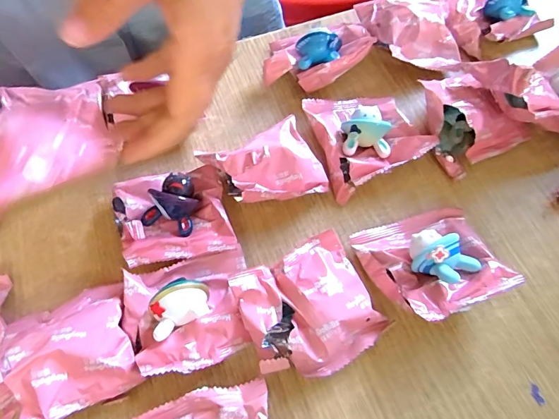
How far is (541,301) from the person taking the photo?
9.70 inches

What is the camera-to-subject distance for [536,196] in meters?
0.274

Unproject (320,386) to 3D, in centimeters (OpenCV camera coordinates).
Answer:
(2.3, 10.1, 22.8)

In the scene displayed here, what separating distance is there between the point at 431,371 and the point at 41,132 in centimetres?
24.0

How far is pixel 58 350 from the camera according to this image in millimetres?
208

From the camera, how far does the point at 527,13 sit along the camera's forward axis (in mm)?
327

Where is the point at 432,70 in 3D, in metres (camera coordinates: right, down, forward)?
(0.118, -0.108, 0.310)

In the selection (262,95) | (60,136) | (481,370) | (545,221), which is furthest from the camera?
(262,95)

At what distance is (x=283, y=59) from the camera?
301mm

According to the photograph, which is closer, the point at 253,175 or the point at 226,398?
the point at 226,398

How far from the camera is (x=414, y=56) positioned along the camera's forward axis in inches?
12.13

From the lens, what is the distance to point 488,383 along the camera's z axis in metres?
0.229

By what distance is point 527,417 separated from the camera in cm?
22.2

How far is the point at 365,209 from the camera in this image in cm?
27.5

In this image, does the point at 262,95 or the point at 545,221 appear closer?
the point at 545,221

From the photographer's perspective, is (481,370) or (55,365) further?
(481,370)

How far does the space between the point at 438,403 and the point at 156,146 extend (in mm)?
210

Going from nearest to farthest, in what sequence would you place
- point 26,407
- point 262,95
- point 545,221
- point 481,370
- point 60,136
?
point 60,136 → point 26,407 → point 481,370 → point 545,221 → point 262,95

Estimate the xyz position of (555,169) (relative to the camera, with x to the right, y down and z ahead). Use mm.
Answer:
(197, -29, 286)

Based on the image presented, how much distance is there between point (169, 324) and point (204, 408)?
0.047m

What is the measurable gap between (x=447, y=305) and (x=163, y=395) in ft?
0.545

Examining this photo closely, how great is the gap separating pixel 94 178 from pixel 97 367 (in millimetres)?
134
